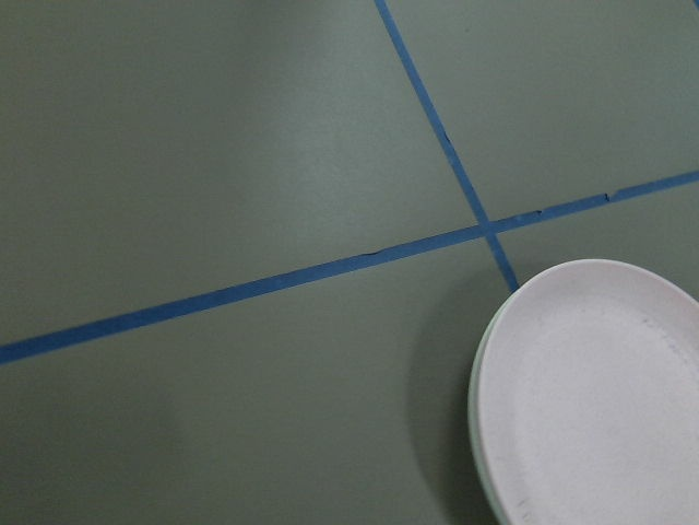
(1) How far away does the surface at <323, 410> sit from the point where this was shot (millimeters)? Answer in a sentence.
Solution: From the lens, the surface at <323, 410> is about 296mm away.
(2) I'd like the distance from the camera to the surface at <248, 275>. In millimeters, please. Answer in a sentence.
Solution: In camera coordinates, the surface at <248, 275> has a depth of 311mm.
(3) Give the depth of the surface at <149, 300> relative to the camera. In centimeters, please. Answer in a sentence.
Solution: The camera sees the surface at <149, 300> at a depth of 29.0cm.
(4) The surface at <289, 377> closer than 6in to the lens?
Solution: no
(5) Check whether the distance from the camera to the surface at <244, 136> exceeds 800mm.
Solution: no
